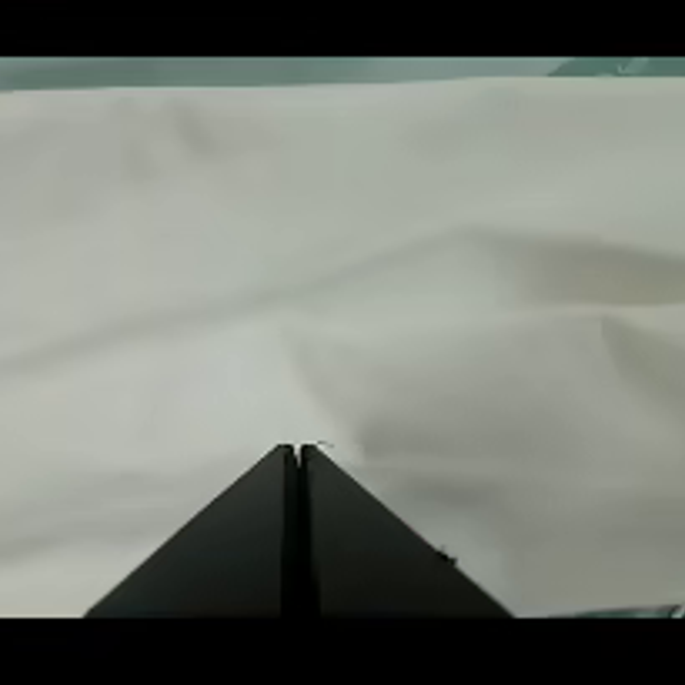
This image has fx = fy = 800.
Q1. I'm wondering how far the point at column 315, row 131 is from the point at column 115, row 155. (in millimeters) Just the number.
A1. 72

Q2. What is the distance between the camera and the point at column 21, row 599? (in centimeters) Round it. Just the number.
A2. 22

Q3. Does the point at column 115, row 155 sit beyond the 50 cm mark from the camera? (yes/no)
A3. No

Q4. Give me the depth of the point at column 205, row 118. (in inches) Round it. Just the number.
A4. 9

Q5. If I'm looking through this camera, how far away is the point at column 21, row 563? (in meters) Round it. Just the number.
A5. 0.22

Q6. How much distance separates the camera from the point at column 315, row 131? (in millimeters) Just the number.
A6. 265

